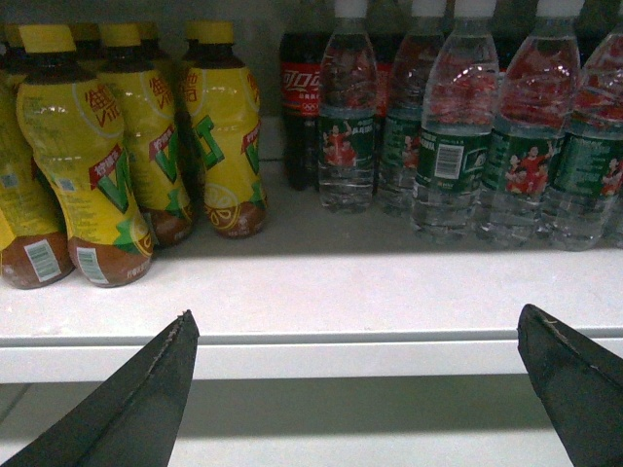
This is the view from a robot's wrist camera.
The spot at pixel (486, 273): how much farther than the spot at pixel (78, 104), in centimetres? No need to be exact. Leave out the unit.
10
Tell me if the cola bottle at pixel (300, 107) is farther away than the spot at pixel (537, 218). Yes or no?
Yes.
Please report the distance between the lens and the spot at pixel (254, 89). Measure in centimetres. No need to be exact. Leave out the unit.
36
